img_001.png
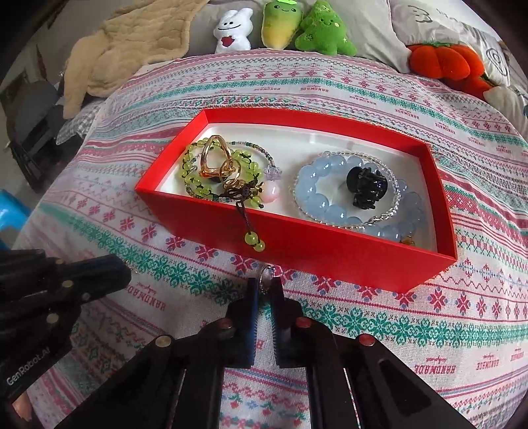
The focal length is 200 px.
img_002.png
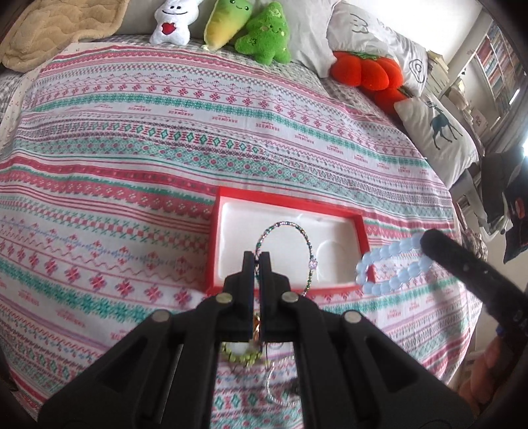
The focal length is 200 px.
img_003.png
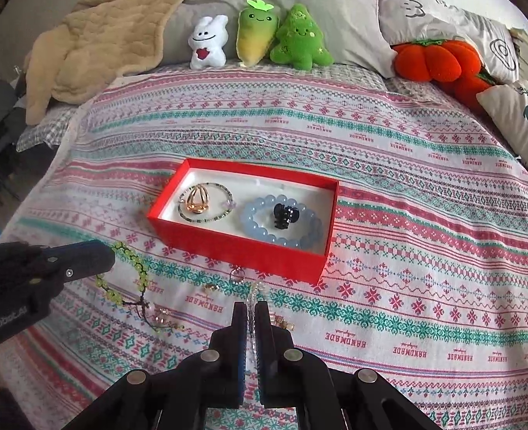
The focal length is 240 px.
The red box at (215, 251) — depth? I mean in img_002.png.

Looking through the camera, the red box at (215, 251) is about 15.5 centimeters away.

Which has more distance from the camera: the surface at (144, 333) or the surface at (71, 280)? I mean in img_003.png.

Between the surface at (71, 280) and the surface at (144, 333), the one lying at greater depth is the surface at (144, 333).

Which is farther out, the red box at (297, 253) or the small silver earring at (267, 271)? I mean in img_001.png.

Between the red box at (297, 253) and the small silver earring at (267, 271), the greater distance from the camera belongs to the small silver earring.

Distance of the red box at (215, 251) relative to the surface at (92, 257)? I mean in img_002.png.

Taking depth into account, the surface at (92, 257) and the red box at (215, 251) are 12.5 centimeters apart.

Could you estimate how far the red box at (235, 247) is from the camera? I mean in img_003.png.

As far as I can tell, the red box at (235, 247) is 21.4 centimeters from the camera.

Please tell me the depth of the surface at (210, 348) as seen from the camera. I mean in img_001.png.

The camera sees the surface at (210, 348) at a depth of 6.4 centimeters.

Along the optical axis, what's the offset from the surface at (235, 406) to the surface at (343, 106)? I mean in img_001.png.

The range offset of the surface at (343, 106) beyond the surface at (235, 406) is 13.3 centimeters.

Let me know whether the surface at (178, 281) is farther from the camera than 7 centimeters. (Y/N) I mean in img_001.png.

Y

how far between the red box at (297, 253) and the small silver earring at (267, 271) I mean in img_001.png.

A straight line from the red box at (297, 253) to the small silver earring at (267, 271) would be 3.2 centimeters long.

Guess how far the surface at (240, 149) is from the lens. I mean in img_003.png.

The camera sees the surface at (240, 149) at a depth of 33.5 centimeters.

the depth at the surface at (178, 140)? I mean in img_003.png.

The depth of the surface at (178, 140) is 36.7 centimeters.

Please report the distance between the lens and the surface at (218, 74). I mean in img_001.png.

The distance from the camera to the surface at (218, 74) comes out to 29.1 centimeters.

